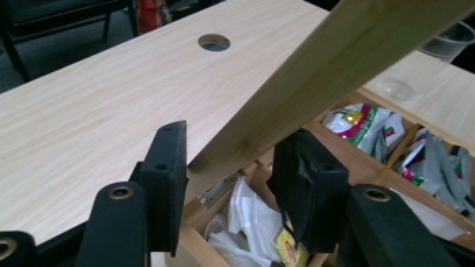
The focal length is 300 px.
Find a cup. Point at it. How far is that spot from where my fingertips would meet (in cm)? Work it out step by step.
Where the fingertips would meet: at (232, 151), depth ≈ 11.4 cm
Cup: at (445, 46), depth ≈ 32.7 cm
Forward = object depth - fingertip depth = 32.7 - 11.4 = 21.3 cm
Right of the fingertips ≈ 25.7 cm
Down from the fingertips ≈ -10.3 cm
Straight-line distance = sqrt(forward^2 + right^2 + down^2) = sqrt(21.3^2 + 25.7^2 + (-10.3)^2) = 34.9 cm
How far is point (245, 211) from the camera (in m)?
0.189
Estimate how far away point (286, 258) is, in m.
0.182
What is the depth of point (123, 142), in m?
0.311
